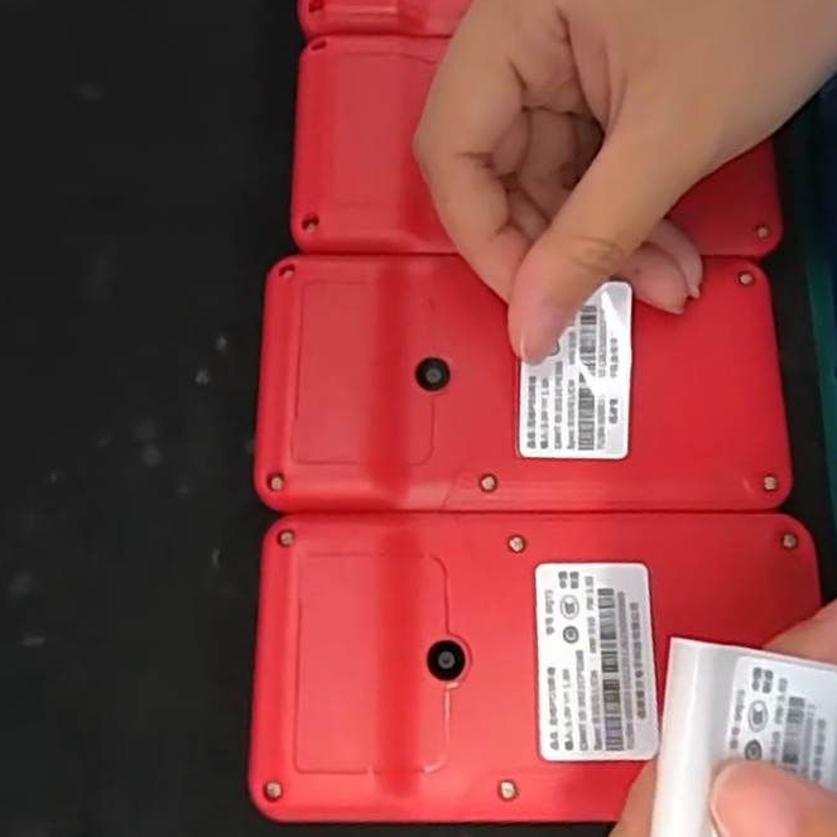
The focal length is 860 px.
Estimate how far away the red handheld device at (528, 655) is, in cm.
18.7
